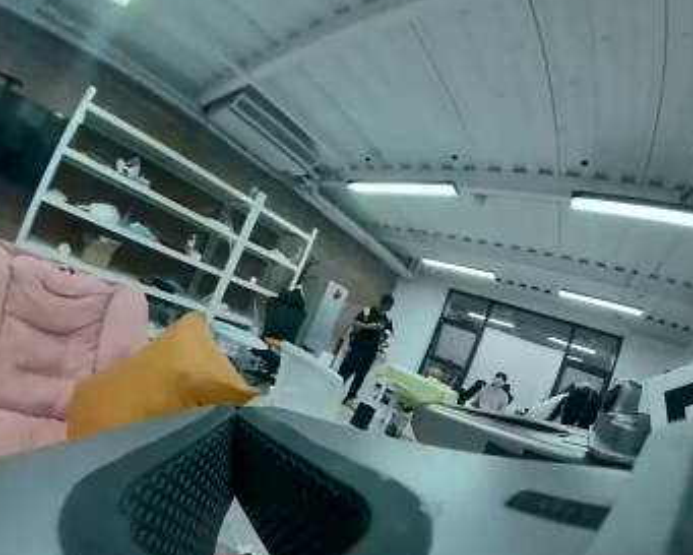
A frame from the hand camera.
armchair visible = yes
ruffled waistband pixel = not visible
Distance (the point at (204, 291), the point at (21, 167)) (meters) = 2.44
